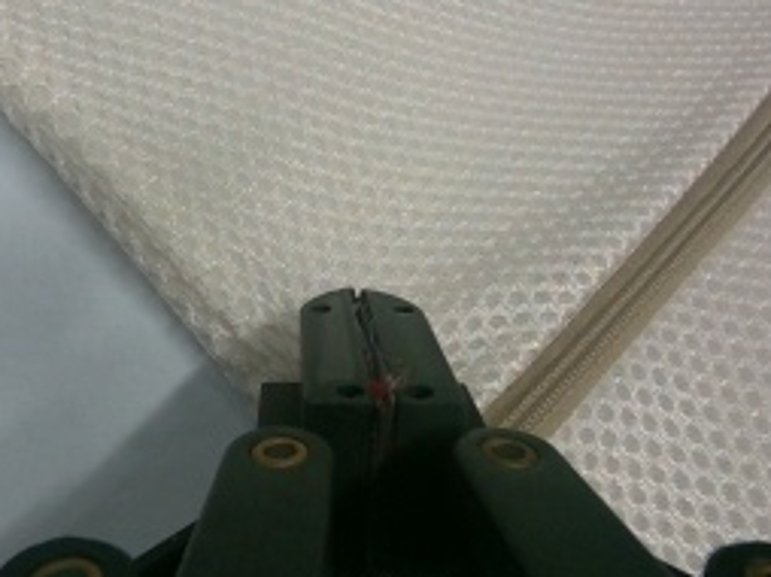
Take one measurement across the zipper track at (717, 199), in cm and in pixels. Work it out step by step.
Actual span ≈ 1.2 cm
Edges: (697, 181), (738, 217)
Span in pixels = √((738 − 697)² + (217 − 181)²) = 55 px
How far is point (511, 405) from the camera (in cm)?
10.1
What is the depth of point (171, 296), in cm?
11.0
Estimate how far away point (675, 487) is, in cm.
10.5
